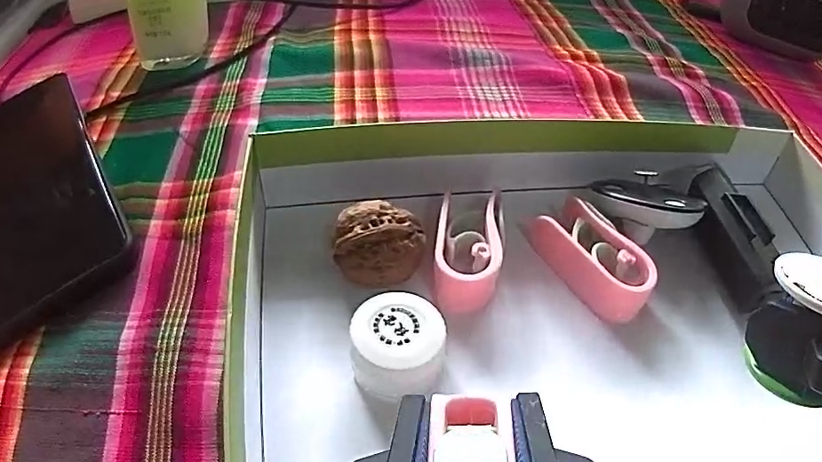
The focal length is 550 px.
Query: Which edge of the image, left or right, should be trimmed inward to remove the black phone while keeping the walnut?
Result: left
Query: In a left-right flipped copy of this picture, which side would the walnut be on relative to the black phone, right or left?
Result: left
